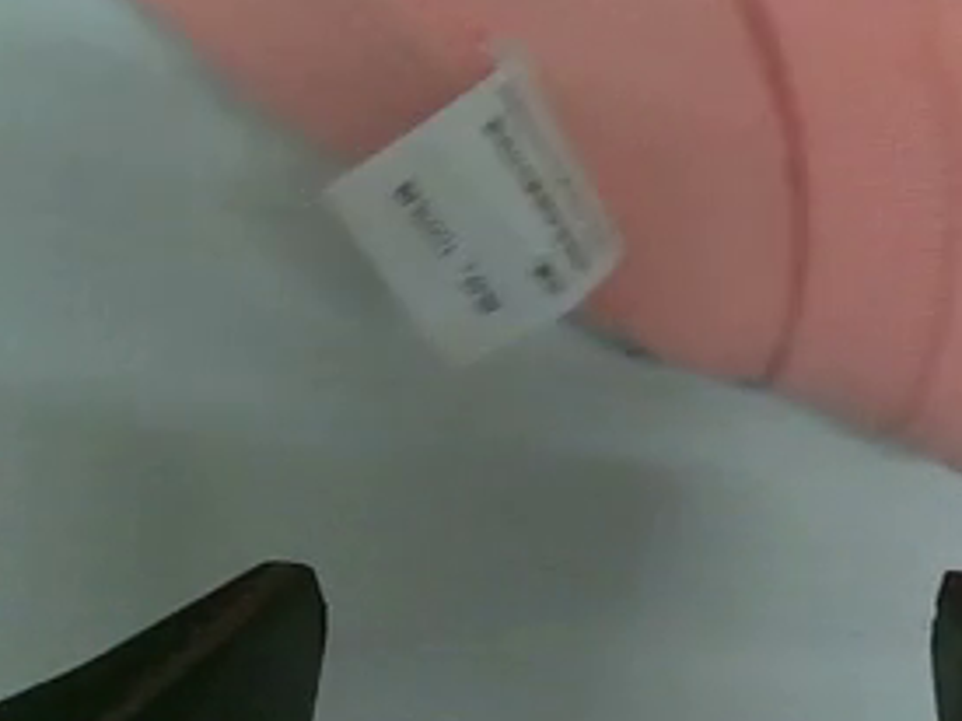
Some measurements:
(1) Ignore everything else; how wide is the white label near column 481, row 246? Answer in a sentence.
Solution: The width across the white label near column 481, row 246 works out to 3 cm.
